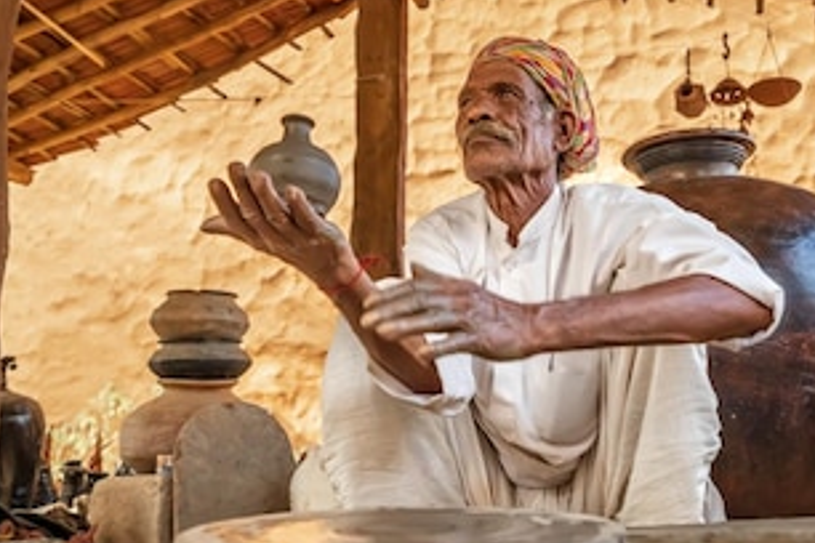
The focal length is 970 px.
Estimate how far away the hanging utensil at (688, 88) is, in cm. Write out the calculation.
Edge pixels: (684, 50), (701, 115)
True size: about 38.2 cm
Size in pixels = sqrt((701 - 684)^2 + (115 - 50)^2) = 67 px
Depth = focal length * true size / size in pixels = 970 * 38.2 / 67 = 553.0 cm
